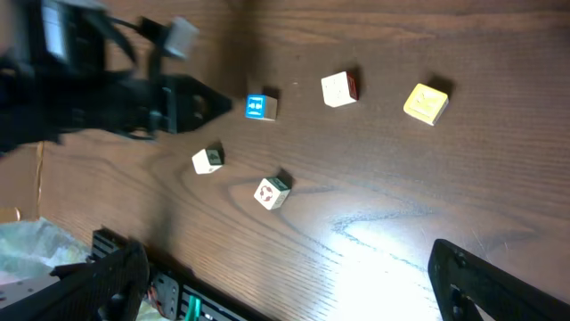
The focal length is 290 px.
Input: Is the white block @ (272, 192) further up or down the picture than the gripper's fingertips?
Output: up
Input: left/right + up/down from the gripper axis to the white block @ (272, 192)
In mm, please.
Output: left by 15, down by 120
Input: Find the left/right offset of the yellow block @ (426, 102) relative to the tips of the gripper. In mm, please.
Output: right by 137
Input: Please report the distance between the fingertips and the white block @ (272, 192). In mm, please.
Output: 274
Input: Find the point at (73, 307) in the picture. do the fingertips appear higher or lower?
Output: higher
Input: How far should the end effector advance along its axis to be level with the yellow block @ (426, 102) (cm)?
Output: 20.3
